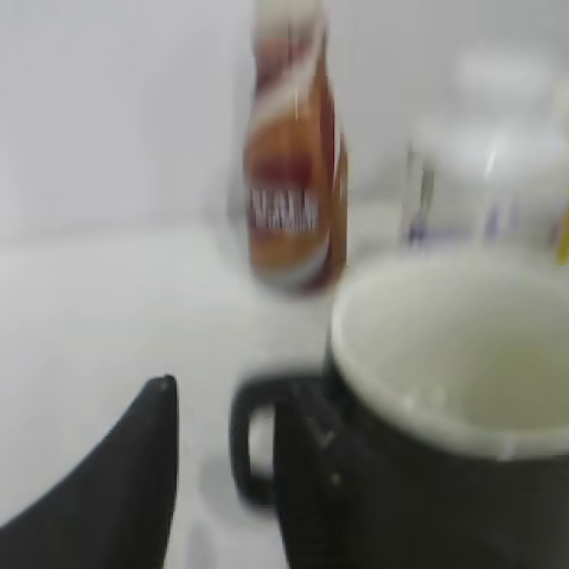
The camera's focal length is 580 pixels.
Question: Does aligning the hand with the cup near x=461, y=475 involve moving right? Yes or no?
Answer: Yes

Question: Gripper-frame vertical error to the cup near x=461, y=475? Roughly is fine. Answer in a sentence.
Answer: Nudge it 2 centimetres down.

